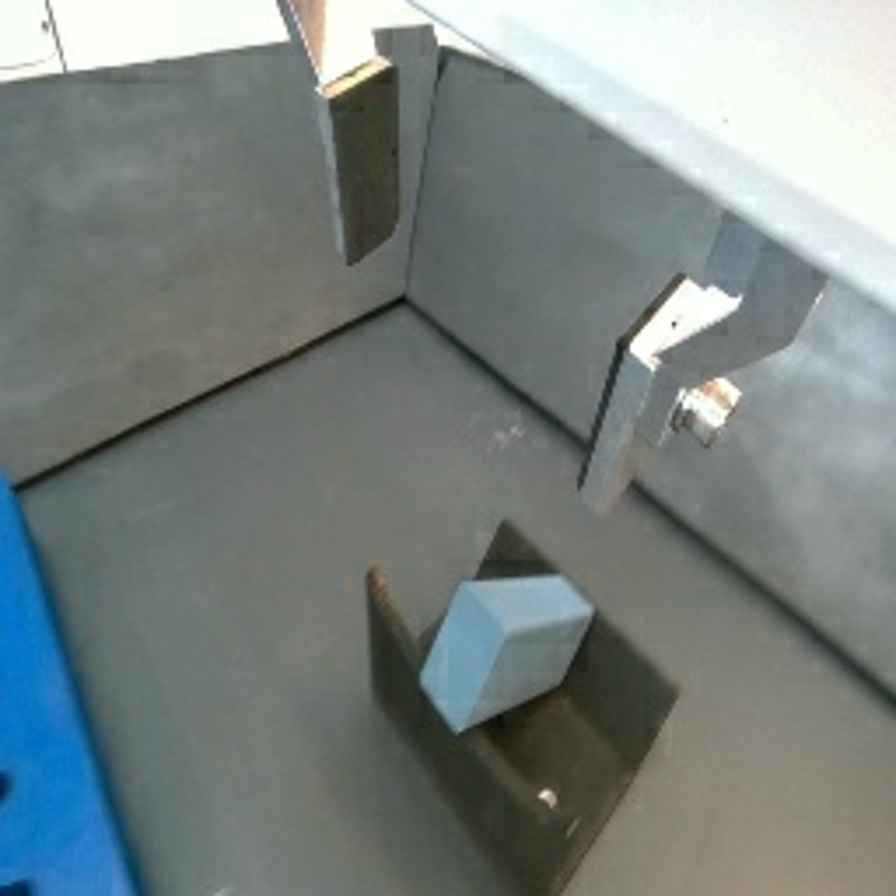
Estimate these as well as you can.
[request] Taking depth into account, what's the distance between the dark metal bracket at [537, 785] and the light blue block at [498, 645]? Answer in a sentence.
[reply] A string stretched from the dark metal bracket at [537, 785] to the light blue block at [498, 645] would measure 91mm.
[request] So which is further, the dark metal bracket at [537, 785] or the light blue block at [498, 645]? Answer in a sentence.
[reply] In this photo, of the dark metal bracket at [537, 785] and the light blue block at [498, 645], the more distant one is the dark metal bracket.
